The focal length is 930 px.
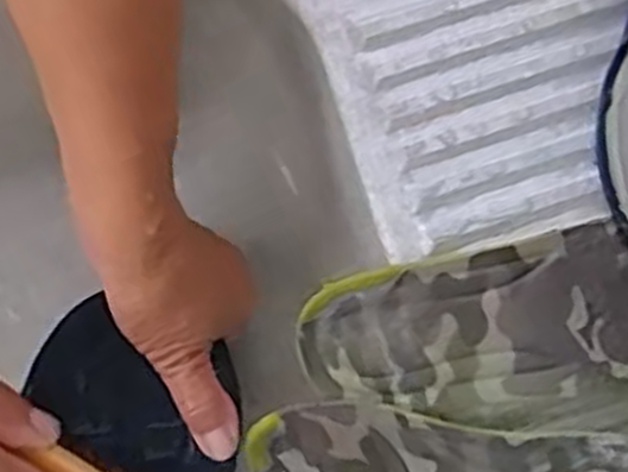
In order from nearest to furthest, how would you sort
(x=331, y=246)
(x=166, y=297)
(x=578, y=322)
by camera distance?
(x=578, y=322) → (x=166, y=297) → (x=331, y=246)

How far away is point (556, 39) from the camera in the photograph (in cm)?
40.7

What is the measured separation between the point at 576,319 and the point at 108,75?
0.211 m

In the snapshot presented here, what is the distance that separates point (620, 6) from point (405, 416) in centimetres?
20.1

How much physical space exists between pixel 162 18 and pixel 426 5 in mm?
122

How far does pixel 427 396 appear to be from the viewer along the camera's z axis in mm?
388

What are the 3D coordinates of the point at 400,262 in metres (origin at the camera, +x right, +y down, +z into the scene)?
(0.038, 0.011, 0.398)

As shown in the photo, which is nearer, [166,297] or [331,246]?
[166,297]

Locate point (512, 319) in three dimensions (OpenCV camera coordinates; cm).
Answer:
(8.3, 3.4, 38.2)

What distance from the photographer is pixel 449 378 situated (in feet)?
1.262

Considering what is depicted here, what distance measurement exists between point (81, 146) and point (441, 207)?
152mm

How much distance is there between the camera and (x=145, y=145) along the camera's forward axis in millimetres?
382

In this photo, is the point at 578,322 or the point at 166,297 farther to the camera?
the point at 166,297

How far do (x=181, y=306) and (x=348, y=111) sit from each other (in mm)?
124

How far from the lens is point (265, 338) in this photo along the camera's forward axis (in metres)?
0.569

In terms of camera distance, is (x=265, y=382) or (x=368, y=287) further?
(x=265, y=382)

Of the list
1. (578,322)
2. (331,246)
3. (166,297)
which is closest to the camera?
(578,322)

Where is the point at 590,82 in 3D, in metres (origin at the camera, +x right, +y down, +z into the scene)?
(0.123, -0.068, 0.406)

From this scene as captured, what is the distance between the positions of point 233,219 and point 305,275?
5.6cm

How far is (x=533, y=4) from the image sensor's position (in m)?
0.409

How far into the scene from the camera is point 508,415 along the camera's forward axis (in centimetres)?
38.1

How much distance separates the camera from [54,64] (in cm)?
36.7

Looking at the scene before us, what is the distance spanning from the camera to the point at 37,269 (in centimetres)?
56.2
